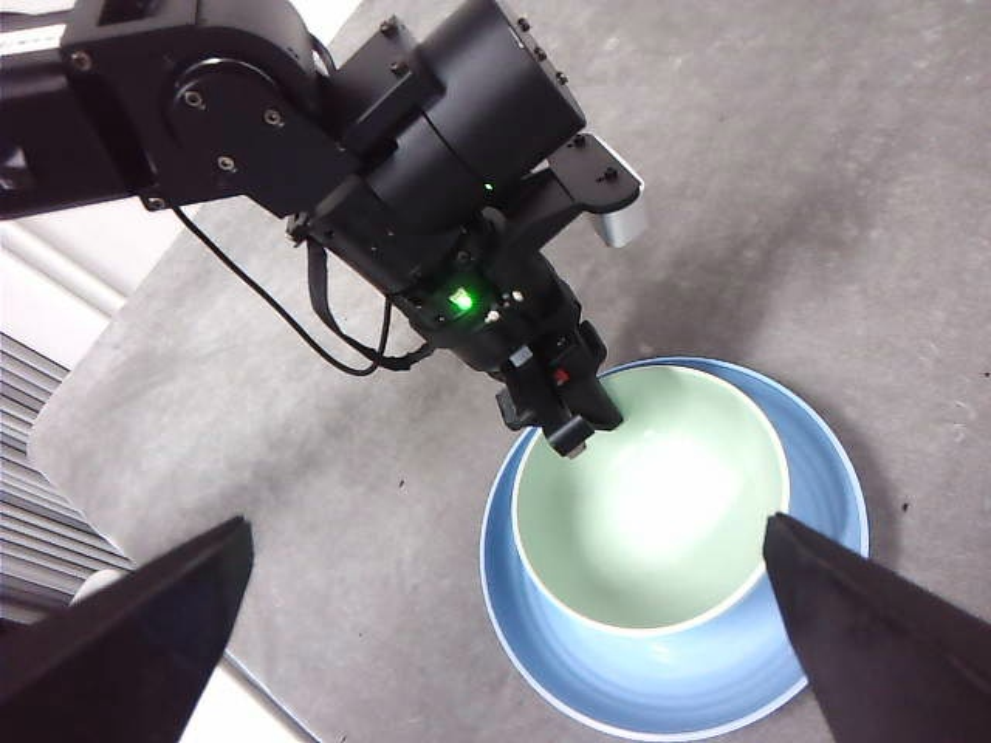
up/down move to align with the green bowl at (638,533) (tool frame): 5.8 inches down
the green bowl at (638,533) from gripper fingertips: 10.7 inches
